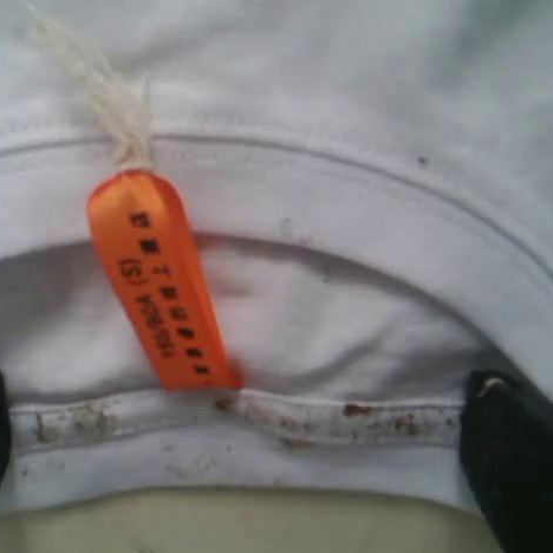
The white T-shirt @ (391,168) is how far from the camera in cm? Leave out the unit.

10.7

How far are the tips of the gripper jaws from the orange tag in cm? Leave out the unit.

4.6

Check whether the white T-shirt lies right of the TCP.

yes

